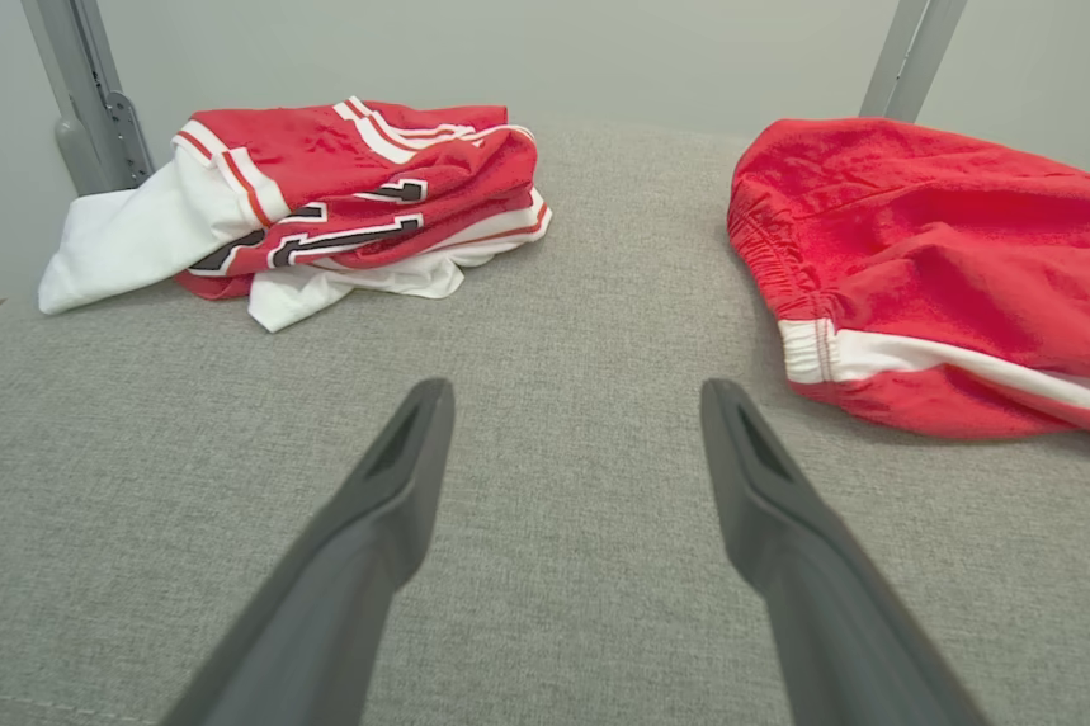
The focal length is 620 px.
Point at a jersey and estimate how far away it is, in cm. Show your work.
Location: (341, 187)
Opposite edges: (63, 237), (541, 194)
Apparent size = √((541 − 63)² + (237 − 194)²) = 480 px
Actual size ≈ 22.3 cm
Distance = focal length × actual size ÷ apparent size = 620 × 22.3 ÷ 480 = 28.8 cm
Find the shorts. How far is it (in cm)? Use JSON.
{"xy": [1014, 270], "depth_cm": 24.3}
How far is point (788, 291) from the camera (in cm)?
28.1
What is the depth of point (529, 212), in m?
0.29
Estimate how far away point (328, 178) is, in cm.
27.1
